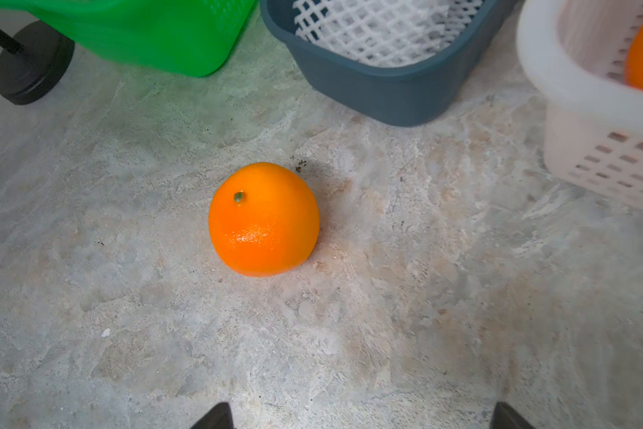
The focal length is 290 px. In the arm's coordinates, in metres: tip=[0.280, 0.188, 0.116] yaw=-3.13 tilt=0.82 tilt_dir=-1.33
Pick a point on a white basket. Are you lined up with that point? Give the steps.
White basket: at (623, 130)
Spot straight below the gripper: (397, 386)
Offset right in the image ≈ 0.093 m
Offset up in the image ≈ 0.086 m
Image right, in the arm's axes = (cos(yaw), sin(yaw)) = (cos(-3.13), sin(-3.13)) = (-1.000, -0.012)
Image up, in the arm's axes = (-sin(yaw), cos(yaw)) = (0.012, -1.000)
Move = offset right × image right + offset up × image up = 0.093 × (-1.000, -0.012) + 0.086 × (0.012, -1.000) = (-0.092, -0.087) m
Goal = tip + move = (0.280, 0.188) + (-0.092, -0.087) = (0.188, 0.101) m
Length of the move = √((-0.092)² + (-0.087)²) = 0.127 m
Lined up (within 0.02 m)? 0.127 ≥ 0.02, so no
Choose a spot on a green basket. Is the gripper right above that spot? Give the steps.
Green basket: at (160, 20)
Spot straight below the gripper: (397, 386)
Offset right in the image ≈ -0.176 m
Offset up in the image ≈ 0.261 m
Image right, in the arm's axes = (cos(yaw), sin(yaw)) = (cos(-3.13), sin(-3.13)) = (-1.000, -0.012)
Image up, in the arm's axes = (-sin(yaw), cos(yaw)) = (0.012, -1.000)
Move = offset right × image right + offset up × image up = -0.176 × (-1.000, -0.012) + 0.261 × (0.012, -1.000) = (0.179, -0.259) m
Goal = tip + move = (0.280, 0.188) + (0.179, -0.259) = (0.459, -0.071) m
Length of the move = √(0.179² + (-0.259)²) = 0.315 m
Lined up (within 0.02 m)? 0.315 ≥ 0.02, so no
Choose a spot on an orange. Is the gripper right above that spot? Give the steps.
Orange: at (264, 208)
Spot straight below the gripper: (397, 386)
Offset right in the image ≈ -0.074 m
Offset up in the image ≈ 0.100 m
Image right, in the arm's axes = (cos(yaw), sin(yaw)) = (cos(-3.13), sin(-3.13)) = (-1.000, -0.012)
Image up, in the arm's axes = (-sin(yaw), cos(yaw)) = (0.012, -1.000)
Move = offset right × image right + offset up × image up = -0.074 × (-1.000, -0.012) + 0.100 × (0.012, -1.000) = (0.075, -0.099) m
Goal = tip + move = (0.280, 0.188) + (0.075, -0.099) = (0.355, 0.089) m
Length of the move = √(0.075² + (-0.099)²) = 0.124 m
Lined up (within 0.02 m)? 0.124 ≥ 0.02, so no
